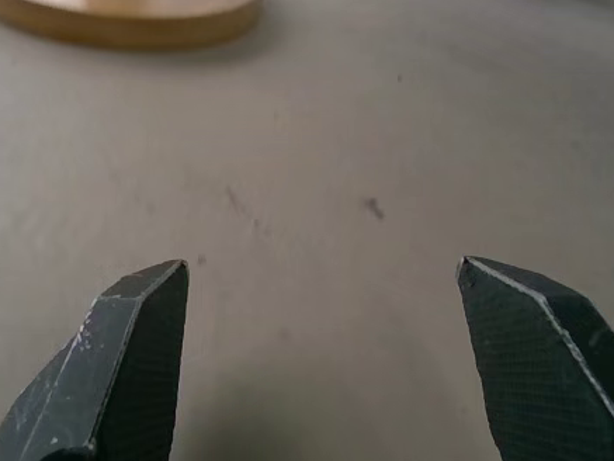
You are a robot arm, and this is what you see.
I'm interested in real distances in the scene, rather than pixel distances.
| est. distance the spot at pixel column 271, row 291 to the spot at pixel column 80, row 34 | 130 millimeters |
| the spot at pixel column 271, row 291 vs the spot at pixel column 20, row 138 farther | The spot at pixel column 20, row 138 |
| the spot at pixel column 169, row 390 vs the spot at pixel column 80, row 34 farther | The spot at pixel column 80, row 34 |
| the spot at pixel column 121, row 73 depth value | 189 millimeters |
